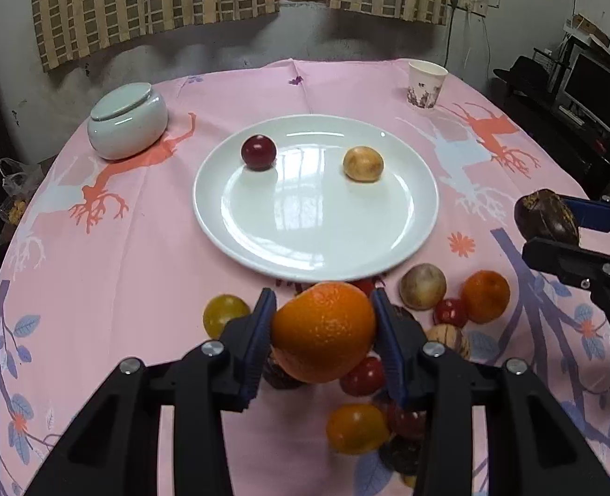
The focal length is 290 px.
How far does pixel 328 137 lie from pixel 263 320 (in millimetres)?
310

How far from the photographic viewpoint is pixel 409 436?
0.141 metres

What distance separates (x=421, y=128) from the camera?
39.9cm

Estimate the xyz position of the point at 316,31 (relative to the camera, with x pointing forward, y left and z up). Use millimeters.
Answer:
(824, -29, 783)

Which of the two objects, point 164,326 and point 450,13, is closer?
point 164,326

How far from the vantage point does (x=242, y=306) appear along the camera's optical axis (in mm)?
205

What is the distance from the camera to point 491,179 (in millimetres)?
329

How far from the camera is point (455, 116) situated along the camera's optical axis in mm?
427

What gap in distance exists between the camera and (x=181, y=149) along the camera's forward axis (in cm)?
36.0

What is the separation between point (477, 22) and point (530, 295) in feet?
4.257

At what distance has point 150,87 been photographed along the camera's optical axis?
1.102ft

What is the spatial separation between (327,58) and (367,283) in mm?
1033

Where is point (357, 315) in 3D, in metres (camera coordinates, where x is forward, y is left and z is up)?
(0.102, -0.019, -0.025)

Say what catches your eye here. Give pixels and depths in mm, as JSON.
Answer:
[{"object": "paper cup", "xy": [426, 85], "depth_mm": 393}, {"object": "pink cloth", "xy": [136, 252], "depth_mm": 258}, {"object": "white plate", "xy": [322, 252], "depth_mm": 259}, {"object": "pale lidded bowl", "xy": [127, 120], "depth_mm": 317}]

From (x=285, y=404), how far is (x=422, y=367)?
147 millimetres

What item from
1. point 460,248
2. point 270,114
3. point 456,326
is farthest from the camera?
point 270,114

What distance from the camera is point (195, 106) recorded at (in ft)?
1.393

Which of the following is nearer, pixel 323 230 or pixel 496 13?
pixel 323 230
